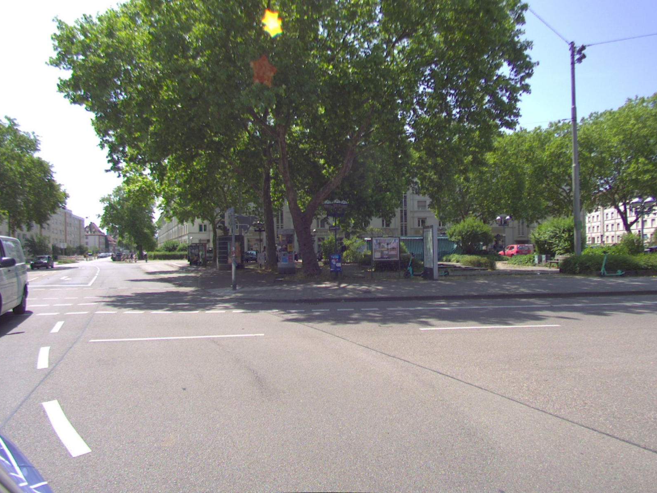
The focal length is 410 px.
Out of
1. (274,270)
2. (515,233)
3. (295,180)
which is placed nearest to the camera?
(295,180)

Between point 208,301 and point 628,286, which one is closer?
point 208,301

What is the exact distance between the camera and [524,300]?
13.6 metres

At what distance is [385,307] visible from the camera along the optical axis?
12.4 metres

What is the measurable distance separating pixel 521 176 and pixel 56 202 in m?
56.8

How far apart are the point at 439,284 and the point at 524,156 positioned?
142 ft

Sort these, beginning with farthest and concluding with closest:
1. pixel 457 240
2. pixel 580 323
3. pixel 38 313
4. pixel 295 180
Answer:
pixel 457 240 → pixel 295 180 → pixel 38 313 → pixel 580 323

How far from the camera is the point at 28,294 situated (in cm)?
1111

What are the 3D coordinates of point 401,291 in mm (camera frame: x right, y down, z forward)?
(2827, 1681, 15733)

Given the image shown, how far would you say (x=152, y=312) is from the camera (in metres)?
11.4

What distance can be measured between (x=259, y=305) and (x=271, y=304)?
0.44 meters

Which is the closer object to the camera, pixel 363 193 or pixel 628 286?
pixel 628 286

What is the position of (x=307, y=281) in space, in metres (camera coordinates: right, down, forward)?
(-1.08, 1.80, 21.55)

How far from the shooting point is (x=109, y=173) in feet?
91.3

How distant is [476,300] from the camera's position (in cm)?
1344

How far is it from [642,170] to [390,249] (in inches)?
1578

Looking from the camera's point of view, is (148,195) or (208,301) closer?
(208,301)

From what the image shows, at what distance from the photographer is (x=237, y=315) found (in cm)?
1099

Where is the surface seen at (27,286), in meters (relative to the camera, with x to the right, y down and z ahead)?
(-8.14, 1.07, 11.13)

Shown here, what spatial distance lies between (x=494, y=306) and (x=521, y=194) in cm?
4074

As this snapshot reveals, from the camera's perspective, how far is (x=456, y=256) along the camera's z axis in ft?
131

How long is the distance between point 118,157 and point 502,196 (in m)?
38.1

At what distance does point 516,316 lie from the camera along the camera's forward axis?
1000cm
